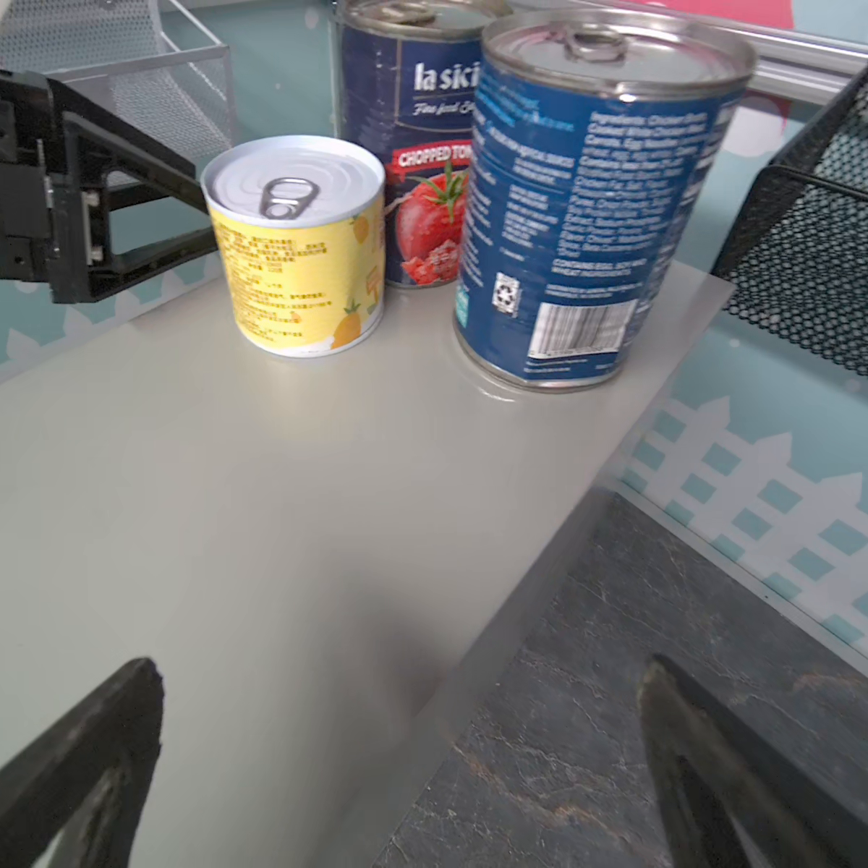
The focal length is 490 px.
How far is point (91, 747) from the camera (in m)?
0.074
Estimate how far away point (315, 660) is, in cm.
14.1
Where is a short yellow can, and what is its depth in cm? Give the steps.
Location: (292, 191)
Opposite edges: (282, 136), (337, 352)
Apparent size = √((337 - 282)² + (352 - 136)²) = 223 px
Physical size ≈ 9.8 cm
Distance from the camera = focal length × physical size / apparent size = 490 × 9.8 / 223 = 21.5 cm
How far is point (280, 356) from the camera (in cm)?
22.3
